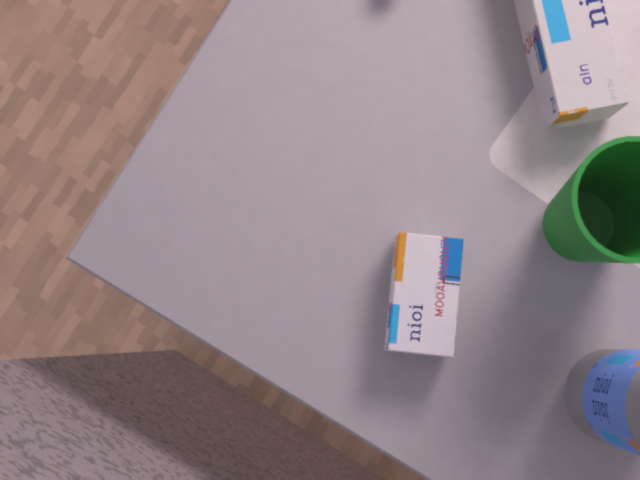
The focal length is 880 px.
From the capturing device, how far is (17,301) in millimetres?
1341

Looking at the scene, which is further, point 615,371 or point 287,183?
point 287,183

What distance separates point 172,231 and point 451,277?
0.185 m

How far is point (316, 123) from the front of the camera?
1.933 feet

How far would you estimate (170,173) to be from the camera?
58.6cm

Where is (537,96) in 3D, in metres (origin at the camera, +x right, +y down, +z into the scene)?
(0.145, -0.096, 0.587)

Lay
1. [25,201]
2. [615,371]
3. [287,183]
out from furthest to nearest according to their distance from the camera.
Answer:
[25,201], [287,183], [615,371]

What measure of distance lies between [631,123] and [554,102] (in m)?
0.071

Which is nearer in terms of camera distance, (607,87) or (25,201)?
(607,87)

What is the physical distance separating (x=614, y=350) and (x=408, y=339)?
127mm

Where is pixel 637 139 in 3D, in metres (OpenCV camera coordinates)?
(0.173, -0.055, 0.480)

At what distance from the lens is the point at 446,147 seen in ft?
1.927

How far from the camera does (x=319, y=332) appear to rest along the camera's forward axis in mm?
573

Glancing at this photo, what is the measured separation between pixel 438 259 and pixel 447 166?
0.073 m

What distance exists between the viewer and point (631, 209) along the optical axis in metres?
0.551

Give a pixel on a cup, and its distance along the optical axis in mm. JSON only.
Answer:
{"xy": [599, 207], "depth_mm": 578}

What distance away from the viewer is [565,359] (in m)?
0.571

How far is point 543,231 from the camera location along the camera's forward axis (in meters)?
0.580
